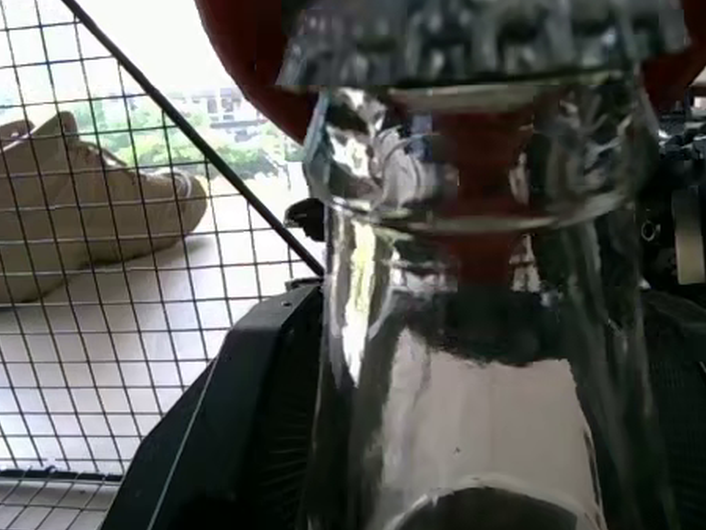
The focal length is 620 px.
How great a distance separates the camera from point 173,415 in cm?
6.8

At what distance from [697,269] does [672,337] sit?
2.69 inches

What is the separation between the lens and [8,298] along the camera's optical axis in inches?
18.98

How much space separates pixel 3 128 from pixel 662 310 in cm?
54.2

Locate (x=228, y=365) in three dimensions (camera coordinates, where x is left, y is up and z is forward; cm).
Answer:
(1.3, -1.1, 7.1)

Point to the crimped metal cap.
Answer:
(485, 16)

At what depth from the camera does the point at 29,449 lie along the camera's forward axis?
0.299 metres

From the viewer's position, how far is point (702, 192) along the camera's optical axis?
4.86 inches

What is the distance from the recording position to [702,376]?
64mm

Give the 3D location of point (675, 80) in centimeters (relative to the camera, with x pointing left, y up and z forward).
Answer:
(-4.3, 2.5, 7.9)

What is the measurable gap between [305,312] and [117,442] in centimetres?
25.1

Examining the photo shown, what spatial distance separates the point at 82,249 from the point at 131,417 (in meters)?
0.258

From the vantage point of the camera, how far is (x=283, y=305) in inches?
3.18

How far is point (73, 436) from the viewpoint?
304 mm

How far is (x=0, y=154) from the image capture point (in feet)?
1.522
